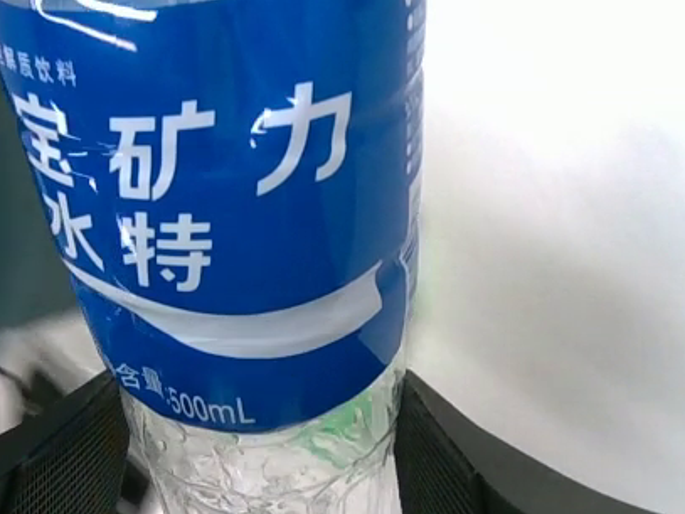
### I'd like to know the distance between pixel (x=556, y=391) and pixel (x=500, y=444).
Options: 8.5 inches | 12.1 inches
12.1 inches

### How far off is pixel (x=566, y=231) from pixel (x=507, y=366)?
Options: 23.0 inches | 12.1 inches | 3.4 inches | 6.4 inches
3.4 inches

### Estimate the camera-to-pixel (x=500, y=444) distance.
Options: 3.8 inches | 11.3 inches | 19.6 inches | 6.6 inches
3.8 inches

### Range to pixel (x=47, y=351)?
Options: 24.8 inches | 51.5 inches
24.8 inches

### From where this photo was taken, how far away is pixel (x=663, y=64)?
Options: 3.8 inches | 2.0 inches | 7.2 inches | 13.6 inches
13.6 inches

